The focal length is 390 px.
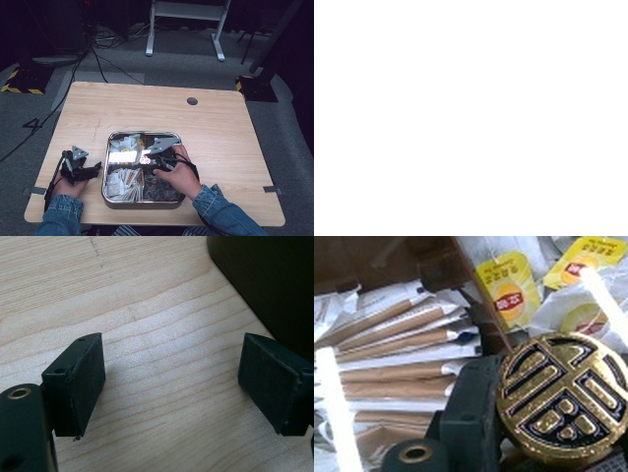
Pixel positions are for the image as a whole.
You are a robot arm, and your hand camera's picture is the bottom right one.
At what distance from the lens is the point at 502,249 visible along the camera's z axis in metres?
0.17

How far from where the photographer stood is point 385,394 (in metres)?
0.13

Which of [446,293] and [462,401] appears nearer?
[462,401]

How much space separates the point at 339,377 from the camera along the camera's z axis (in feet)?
0.47

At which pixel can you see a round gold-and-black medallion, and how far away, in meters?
(564, 396), 0.083 meters

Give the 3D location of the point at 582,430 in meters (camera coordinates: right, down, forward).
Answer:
(0.023, 0.016, 0.078)

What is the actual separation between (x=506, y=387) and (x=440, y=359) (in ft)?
0.20

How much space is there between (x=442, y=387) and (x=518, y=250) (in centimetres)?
7.2

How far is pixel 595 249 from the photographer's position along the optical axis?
0.508 ft

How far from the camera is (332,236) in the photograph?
0.18 metres

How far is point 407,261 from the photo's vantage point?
7.80 inches

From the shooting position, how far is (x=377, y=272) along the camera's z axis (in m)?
0.20

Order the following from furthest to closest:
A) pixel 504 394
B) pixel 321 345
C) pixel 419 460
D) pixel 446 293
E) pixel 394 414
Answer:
1. pixel 446 293
2. pixel 321 345
3. pixel 394 414
4. pixel 504 394
5. pixel 419 460

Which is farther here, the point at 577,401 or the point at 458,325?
the point at 458,325

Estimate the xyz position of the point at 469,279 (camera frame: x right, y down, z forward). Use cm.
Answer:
(0.0, -3.5, 18.2)

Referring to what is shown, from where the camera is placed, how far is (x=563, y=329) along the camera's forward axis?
5.49 inches

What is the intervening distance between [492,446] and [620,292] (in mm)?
88

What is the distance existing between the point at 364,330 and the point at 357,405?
0.04 metres
